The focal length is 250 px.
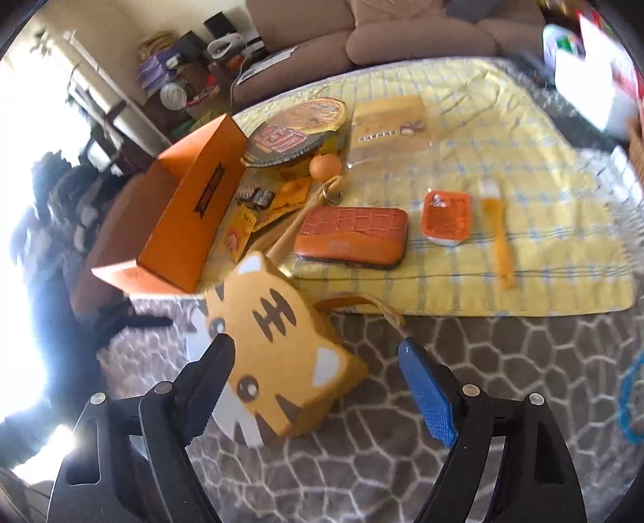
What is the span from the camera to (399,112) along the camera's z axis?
22.4 centimetres

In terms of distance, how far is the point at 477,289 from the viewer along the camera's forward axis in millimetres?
172

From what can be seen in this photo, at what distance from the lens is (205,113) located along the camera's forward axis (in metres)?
1.188

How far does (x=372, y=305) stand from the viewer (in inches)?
7.88

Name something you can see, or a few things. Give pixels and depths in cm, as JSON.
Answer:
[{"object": "orange brush", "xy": [499, 235], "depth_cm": 18.1}, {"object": "brown case", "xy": [351, 239], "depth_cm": 21.8}, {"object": "yellow checked mat", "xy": [528, 243], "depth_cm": 16.7}, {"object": "sauce cup", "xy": [446, 218], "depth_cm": 19.3}]

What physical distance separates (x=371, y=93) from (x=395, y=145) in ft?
0.913

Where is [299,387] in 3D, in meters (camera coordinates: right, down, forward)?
(-0.013, 0.075, 0.136)

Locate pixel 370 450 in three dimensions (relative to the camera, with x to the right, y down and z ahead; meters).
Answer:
(0.036, 0.137, 0.143)

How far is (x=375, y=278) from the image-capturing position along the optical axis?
0.697 feet

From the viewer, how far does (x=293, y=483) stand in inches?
5.70

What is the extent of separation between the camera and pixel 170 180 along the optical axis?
0.483m

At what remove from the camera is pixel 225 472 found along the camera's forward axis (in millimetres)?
165

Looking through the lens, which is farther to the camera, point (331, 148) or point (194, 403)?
point (331, 148)

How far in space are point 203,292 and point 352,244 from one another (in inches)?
7.74

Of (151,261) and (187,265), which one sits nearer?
(151,261)

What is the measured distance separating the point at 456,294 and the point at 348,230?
0.109 m

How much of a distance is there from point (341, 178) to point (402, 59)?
89.5 centimetres

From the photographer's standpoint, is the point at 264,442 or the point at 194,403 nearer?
the point at 194,403
